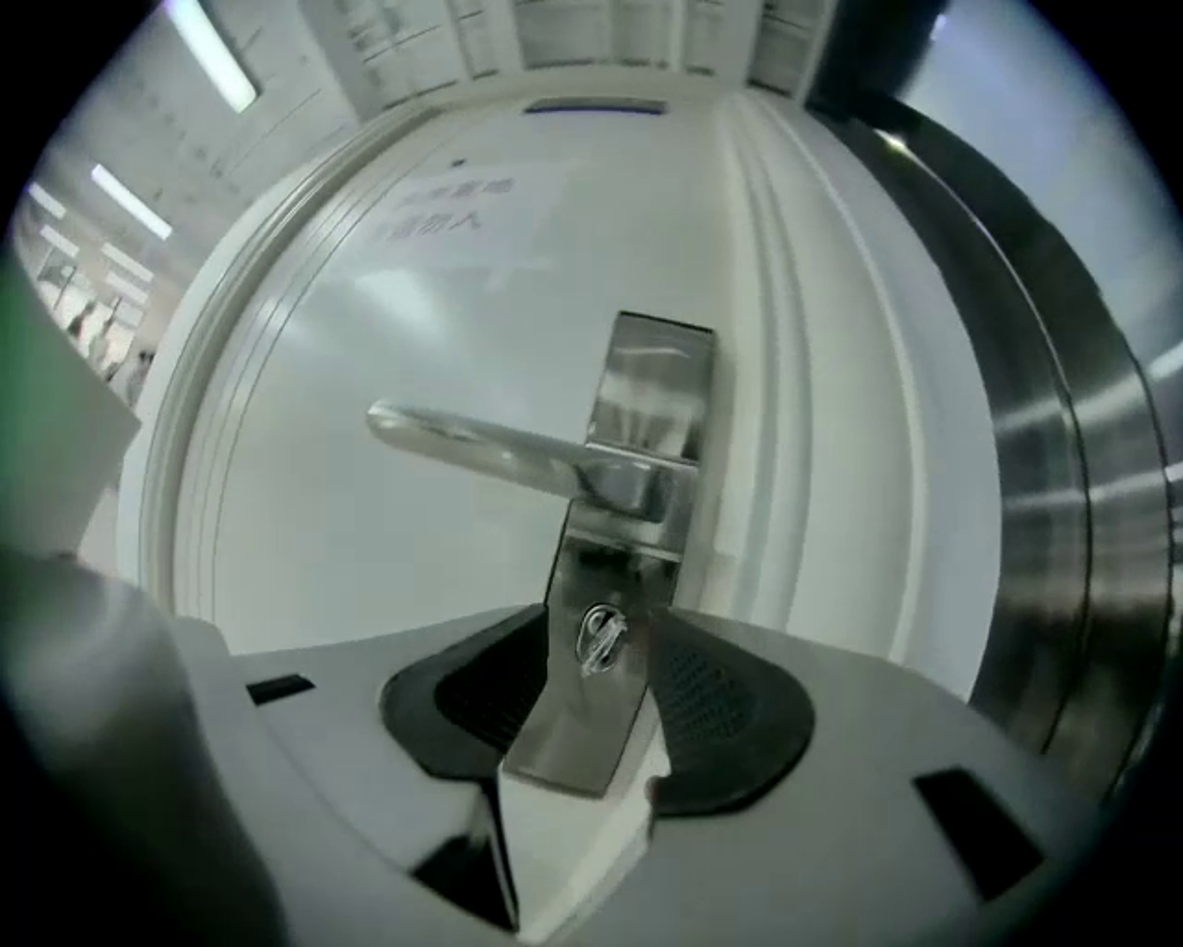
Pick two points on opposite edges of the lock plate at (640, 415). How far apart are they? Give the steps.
Actual span ≈ 6.4 cm
Edge pixels: (559, 542), (677, 572)
Span in pixels = sqrt((677 - 559)^2 + (572 - 542)^2) = 122 px
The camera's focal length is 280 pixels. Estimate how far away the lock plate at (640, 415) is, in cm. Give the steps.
Distance from the camera = focal length * actual span / span in pixels = 280 * 6.4 / 122 = 14.7 cm
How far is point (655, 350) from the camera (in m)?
0.170
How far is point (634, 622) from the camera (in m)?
0.133
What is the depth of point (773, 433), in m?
0.129
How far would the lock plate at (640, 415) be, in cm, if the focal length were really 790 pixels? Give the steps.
Distance from the camera = focal length * actual span / span in pixels = 790 * 6.4 / 122 = 41.4 cm
